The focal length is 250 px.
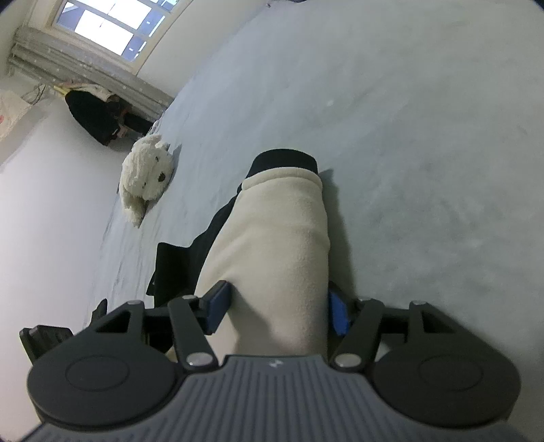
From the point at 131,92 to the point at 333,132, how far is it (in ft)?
8.564

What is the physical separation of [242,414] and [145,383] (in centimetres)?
2.3

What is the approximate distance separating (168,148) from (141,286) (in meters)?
0.465

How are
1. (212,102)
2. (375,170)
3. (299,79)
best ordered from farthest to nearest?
(212,102), (299,79), (375,170)

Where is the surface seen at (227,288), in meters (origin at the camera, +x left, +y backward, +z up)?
(0.025, -0.127, -0.033)

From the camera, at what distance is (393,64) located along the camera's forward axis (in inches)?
7.17

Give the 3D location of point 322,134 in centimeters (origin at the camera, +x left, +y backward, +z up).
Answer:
(-4.4, -21.7, 8.3)

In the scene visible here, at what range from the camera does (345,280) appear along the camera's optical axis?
0.487 ft

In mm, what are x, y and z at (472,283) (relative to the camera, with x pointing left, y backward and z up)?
(-97, -93, -28)

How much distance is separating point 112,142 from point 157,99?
66.8 cm

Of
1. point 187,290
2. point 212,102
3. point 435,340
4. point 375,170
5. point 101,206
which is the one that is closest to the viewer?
point 435,340

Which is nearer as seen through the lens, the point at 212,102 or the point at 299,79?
the point at 299,79

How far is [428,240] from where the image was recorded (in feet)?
0.390

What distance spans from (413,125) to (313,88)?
0.151m

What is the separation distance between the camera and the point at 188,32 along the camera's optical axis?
5.641 ft

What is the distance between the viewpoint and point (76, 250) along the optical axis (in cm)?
148.2

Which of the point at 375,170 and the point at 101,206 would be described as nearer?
the point at 375,170

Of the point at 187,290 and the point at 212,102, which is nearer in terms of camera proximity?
the point at 187,290

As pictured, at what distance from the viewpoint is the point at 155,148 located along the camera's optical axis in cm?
53.6

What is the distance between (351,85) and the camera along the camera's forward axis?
0.214m

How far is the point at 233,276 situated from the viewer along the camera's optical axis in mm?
137

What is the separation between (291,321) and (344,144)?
147 mm

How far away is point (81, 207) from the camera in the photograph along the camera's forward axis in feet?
5.415
